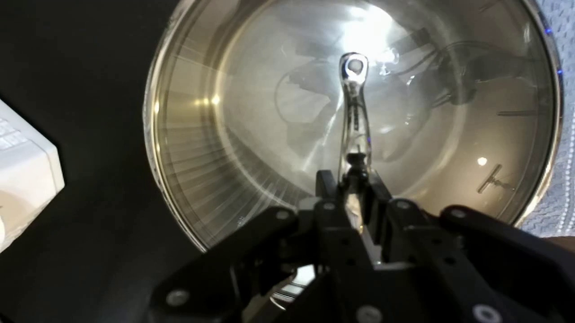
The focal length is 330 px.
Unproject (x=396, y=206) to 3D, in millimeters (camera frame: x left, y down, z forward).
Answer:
(-42, 17, 129)

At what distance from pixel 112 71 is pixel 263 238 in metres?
0.293

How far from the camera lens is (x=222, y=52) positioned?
0.299m

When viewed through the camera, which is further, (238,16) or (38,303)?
(38,303)

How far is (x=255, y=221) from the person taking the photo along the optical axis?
11.7cm

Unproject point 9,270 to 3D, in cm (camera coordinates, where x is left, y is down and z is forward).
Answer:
(35.9, 13.8, 42.4)

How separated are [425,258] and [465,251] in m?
0.035

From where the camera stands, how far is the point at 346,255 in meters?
0.093

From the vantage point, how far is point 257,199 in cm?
33.2

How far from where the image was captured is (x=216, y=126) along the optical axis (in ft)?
1.042

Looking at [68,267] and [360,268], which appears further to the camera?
[68,267]

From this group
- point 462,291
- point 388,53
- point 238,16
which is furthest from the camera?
point 388,53

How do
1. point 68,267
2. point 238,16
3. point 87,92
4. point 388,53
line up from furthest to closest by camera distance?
point 68,267, point 87,92, point 388,53, point 238,16

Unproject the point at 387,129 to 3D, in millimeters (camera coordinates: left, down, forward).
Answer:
(-96, -32, 322)

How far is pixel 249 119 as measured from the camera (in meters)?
0.330

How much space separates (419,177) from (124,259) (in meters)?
0.355

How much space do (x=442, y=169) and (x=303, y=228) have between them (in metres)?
0.242

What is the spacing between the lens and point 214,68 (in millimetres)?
302

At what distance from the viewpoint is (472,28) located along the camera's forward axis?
0.249 meters

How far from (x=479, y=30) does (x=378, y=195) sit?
0.588 feet

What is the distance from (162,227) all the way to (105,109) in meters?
0.143

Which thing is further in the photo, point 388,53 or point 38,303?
point 38,303

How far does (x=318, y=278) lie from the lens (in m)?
0.094
